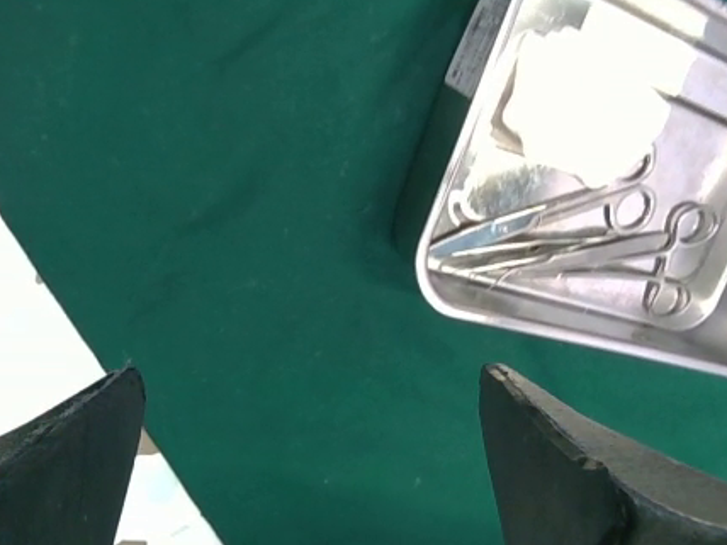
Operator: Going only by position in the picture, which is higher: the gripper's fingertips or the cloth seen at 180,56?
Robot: the cloth seen at 180,56
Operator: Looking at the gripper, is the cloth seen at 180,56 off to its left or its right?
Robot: left
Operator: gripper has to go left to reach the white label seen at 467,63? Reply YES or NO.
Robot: NO
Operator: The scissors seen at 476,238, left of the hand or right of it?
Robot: right
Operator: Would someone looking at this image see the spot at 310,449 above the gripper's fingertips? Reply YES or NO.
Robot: NO
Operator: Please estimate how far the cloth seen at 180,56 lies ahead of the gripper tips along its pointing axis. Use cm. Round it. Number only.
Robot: 15
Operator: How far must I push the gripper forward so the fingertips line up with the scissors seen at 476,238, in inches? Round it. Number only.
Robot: 6
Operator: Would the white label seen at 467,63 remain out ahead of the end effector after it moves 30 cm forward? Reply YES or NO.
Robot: NO
